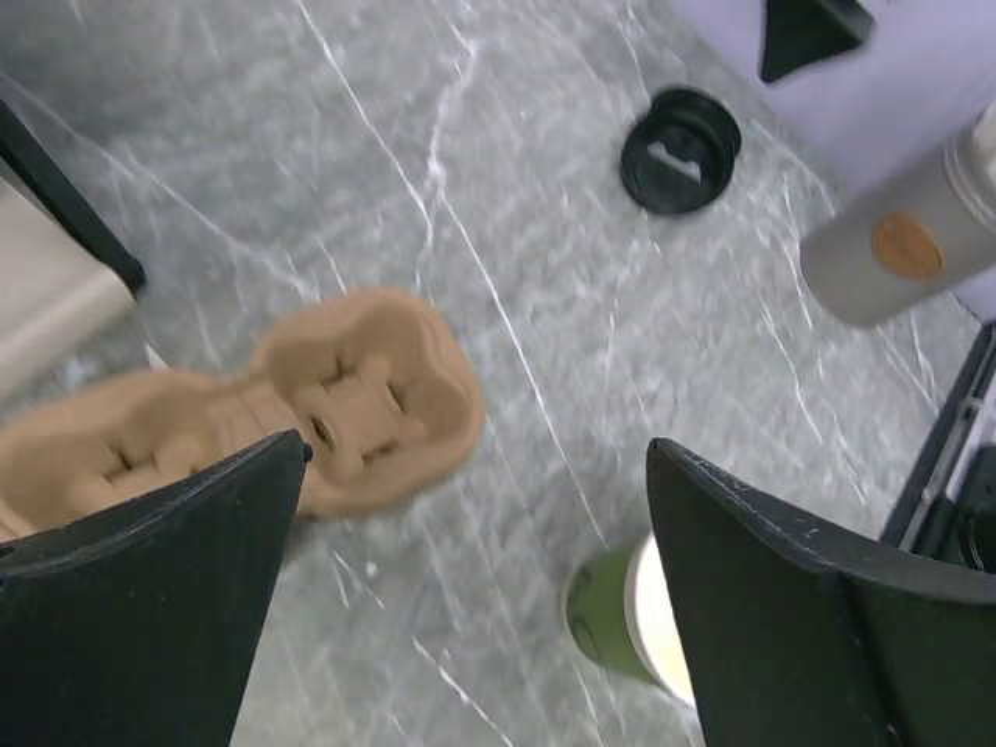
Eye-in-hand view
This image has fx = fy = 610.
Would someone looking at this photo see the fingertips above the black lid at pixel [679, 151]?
No.
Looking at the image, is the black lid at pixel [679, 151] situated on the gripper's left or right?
Going by the photo, right.
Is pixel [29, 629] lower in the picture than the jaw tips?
Yes.
